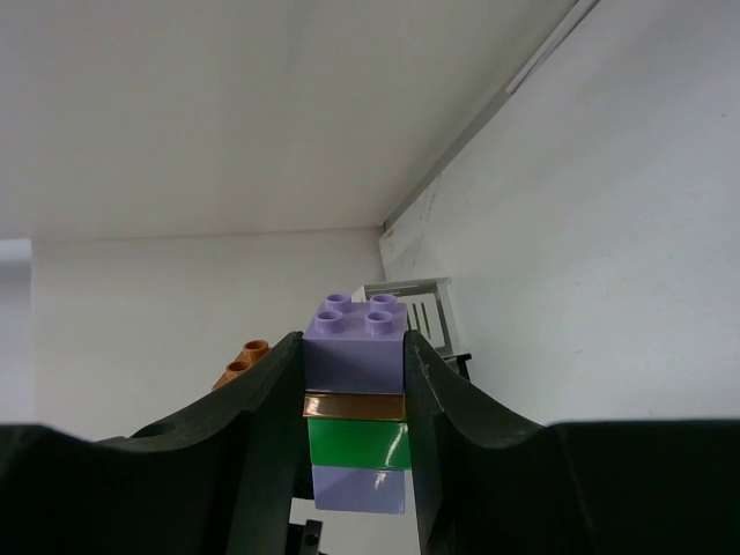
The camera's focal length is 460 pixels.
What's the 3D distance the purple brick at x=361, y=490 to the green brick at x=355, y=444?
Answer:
20 mm
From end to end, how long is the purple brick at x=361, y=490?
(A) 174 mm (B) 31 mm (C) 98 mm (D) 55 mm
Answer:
B
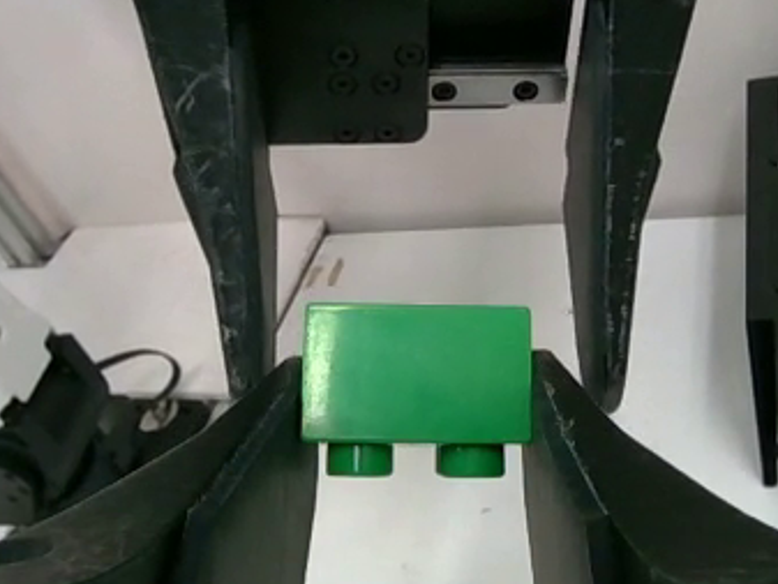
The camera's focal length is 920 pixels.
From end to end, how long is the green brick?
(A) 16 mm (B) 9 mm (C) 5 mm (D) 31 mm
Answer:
D
